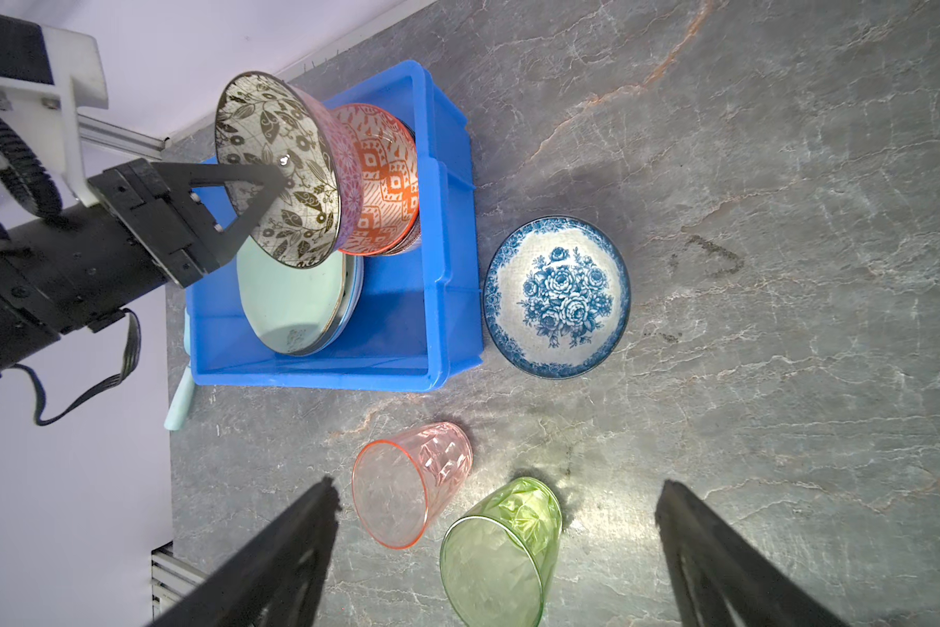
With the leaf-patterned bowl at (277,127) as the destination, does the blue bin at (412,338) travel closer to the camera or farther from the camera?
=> closer
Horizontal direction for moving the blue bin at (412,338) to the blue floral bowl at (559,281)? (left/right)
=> right
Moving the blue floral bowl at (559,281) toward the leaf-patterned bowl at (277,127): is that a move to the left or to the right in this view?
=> left
